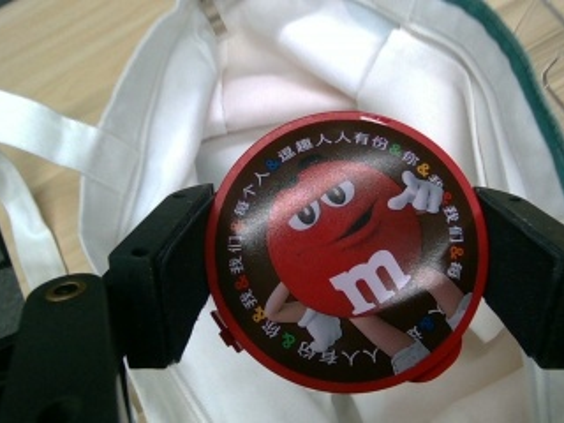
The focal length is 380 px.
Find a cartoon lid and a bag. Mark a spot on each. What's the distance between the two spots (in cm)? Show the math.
Cartoon lid: at (346, 259), depth ≈ 7.7 cm
Bag: at (420, 62), depth ≈ 22.9 cm
Gap in the image plane ≈ 11.4 cm
Depth gap = 22.9 − 7.7 = 15.2 cm
Total distance = √(gap in the image plane² + depth gap²) = √(11.4² + 15.2²) = 19.0 cm
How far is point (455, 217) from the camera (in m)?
0.08
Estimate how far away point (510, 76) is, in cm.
19.2
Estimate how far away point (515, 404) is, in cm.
22.3
